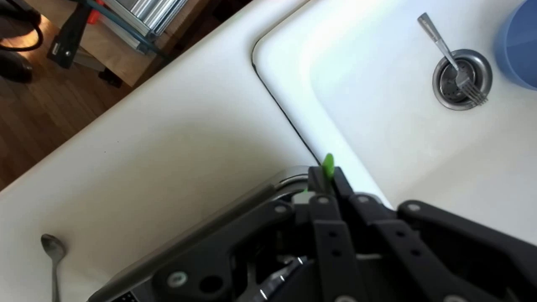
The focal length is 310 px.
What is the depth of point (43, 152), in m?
1.402
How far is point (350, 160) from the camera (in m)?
0.399
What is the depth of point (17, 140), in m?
1.400
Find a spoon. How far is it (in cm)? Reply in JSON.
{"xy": [53, 246], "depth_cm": 42.2}
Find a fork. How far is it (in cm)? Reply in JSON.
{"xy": [465, 83], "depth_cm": 59.2}
